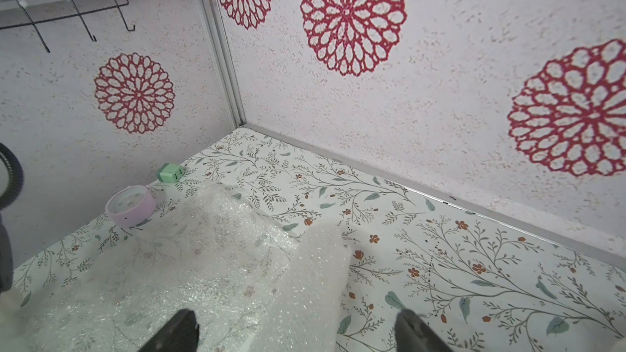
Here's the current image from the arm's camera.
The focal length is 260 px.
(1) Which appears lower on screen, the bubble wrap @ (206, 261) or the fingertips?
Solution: the fingertips
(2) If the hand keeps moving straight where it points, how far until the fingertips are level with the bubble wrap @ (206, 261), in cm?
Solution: 26.6 cm
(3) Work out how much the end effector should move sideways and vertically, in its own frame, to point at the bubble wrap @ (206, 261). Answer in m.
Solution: 0.155 m to the left, 0.220 m down
